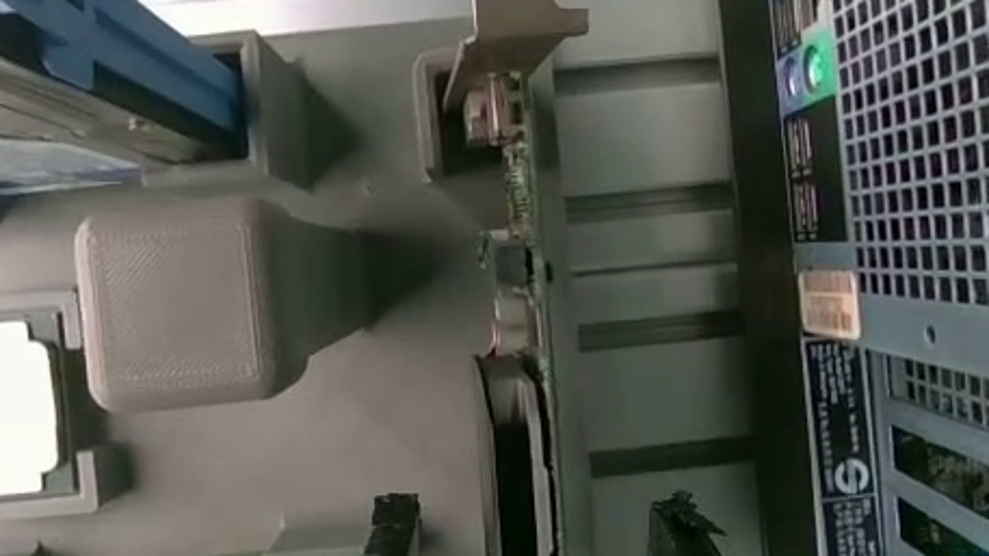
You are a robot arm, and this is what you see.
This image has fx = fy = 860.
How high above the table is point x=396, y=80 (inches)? 0.0 in.
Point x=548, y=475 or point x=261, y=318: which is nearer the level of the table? Point x=548, y=475.
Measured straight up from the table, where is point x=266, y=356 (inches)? 5.6 in.
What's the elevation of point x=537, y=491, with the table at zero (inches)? 3.1 in.
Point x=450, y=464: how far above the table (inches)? 0.0 in.
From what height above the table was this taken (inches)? 10.3 in.
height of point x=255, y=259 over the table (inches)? 5.6 in.
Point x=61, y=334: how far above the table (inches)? 0.6 in.
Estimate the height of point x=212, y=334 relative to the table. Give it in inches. 5.6 in.
